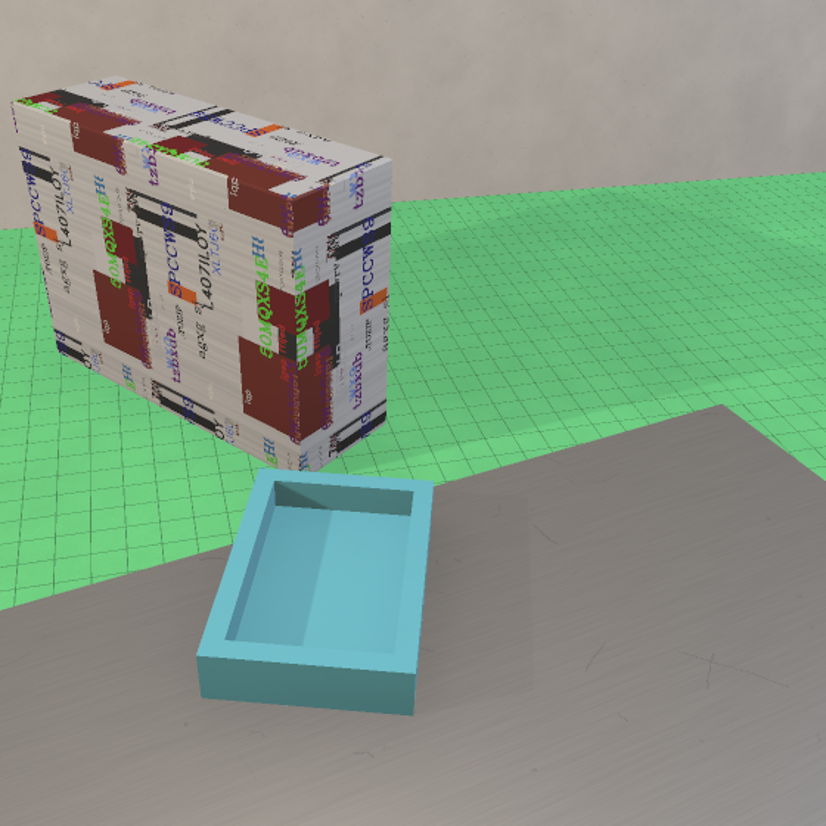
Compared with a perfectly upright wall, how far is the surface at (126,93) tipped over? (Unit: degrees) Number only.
90
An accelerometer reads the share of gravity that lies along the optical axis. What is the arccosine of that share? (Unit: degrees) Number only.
56
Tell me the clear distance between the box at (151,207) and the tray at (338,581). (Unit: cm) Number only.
1.6
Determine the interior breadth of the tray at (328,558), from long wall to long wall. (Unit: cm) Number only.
5.0
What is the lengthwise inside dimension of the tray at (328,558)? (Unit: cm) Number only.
7.7
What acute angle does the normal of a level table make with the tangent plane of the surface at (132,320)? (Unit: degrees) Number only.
0
